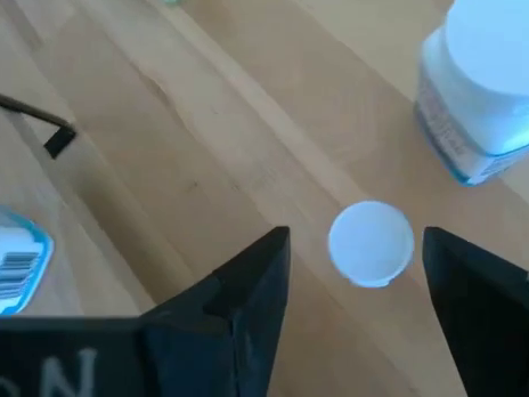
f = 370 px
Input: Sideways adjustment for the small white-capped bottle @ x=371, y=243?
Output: I'd say 0.5 cm right.
